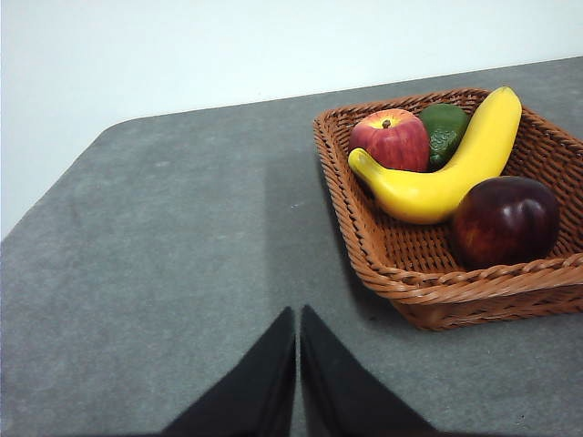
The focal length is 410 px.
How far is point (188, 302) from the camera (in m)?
0.306
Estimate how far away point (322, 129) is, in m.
0.396
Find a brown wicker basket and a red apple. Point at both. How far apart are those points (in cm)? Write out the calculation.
Brown wicker basket: pixel (404, 261), depth ≈ 30.0 cm
Red apple: pixel (393, 136), depth ≈ 33.6 cm
Difference in the image plane ≈ 9.8 cm
Depth difference = 33.6 − 30.0 = 3.6 cm
Distance = √(difference in the image plane² + depth difference²) = √(9.8² + 3.6²) = 10.4 cm
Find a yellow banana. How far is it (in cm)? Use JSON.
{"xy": [415, 198], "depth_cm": 30.0}
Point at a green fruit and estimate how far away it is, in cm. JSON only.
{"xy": [446, 120], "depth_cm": 38.3}
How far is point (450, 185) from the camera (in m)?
0.307
